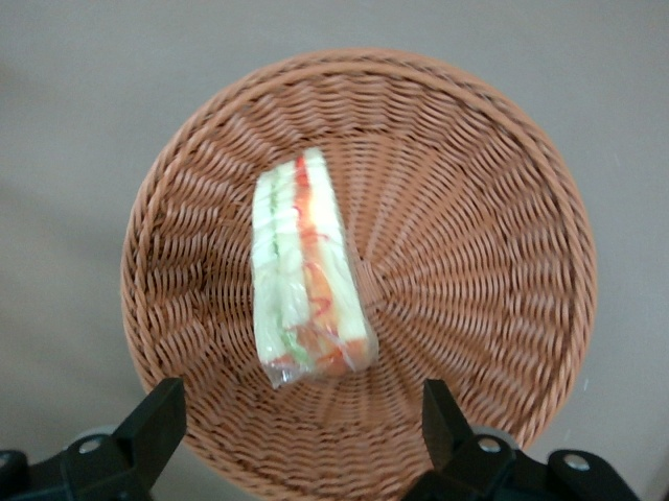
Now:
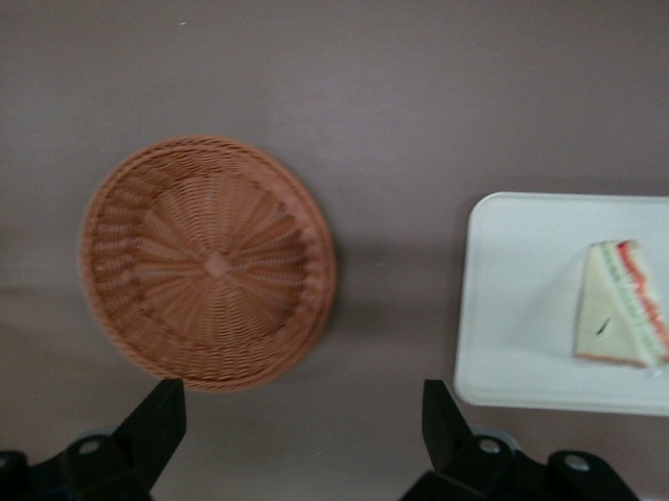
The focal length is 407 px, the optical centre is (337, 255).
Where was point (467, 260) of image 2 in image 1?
out of view
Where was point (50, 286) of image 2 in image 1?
[50, 201]
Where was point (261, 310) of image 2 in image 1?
[392, 385]
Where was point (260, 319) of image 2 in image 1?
[383, 399]
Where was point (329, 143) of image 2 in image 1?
[606, 181]
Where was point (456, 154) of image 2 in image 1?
out of view
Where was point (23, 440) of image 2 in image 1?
out of view
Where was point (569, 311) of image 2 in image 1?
out of view
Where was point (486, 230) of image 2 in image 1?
out of view
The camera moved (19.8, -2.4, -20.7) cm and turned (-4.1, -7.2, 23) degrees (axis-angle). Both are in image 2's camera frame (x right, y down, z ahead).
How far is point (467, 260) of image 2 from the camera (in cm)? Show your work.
In image 1: out of view, so can't triangulate
Estimated depth ≈ 48.1 cm
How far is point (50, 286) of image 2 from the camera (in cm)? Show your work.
In image 1: (50, 201)
Lens distortion: small
Corrected for the turn = (50, 201) rotated by (4.1, 7.2, -23) degrees = (115, 276)
Parallax in x = 115 - 50 = 65 px
Pixels from centre = 115 - 337 = -222 px
Depth = (focal length · move right - pixels from centre · move ahead) / parallax = (407 · 19.8 - (-222) · (-20.7)) / 65 = (8058.6 - 4595.4) / 65 = 3463.2 / 65 = 53.3 cm
